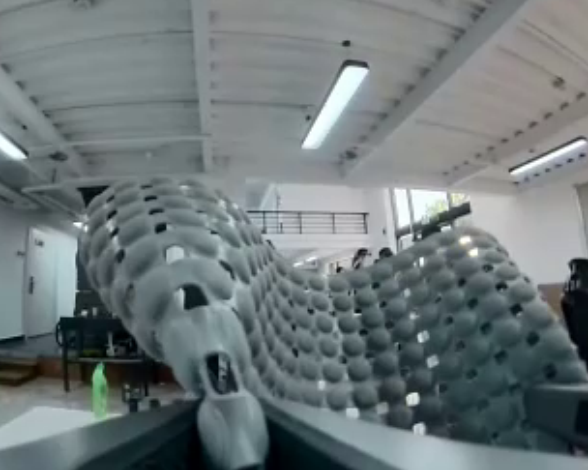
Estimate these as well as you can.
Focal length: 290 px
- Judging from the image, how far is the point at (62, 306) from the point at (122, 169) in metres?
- Roughly 3.35 m
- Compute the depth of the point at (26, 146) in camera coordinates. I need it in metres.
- Roughly 2.32 m
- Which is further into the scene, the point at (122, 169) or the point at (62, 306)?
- The point at (62, 306)
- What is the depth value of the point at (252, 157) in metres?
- Roughly 3.64 m
